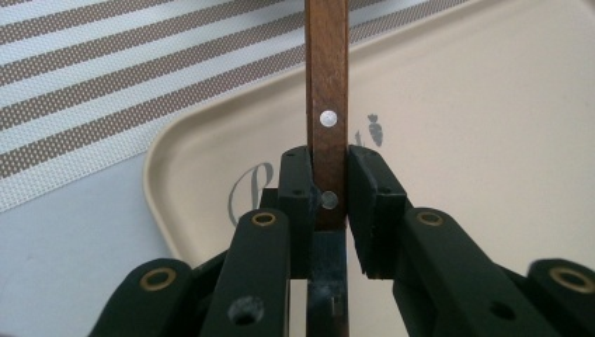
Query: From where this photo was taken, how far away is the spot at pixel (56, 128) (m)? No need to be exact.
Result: roughly 0.15 meters
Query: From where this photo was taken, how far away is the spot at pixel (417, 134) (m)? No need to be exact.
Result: roughly 0.18 meters
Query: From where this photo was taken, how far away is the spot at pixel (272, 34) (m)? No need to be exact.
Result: roughly 0.19 meters
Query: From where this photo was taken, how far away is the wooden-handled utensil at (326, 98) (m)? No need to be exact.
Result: roughly 0.09 meters
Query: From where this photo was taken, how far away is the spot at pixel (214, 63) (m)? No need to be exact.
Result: roughly 0.17 meters
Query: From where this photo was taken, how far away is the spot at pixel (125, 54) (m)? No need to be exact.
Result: roughly 0.16 meters
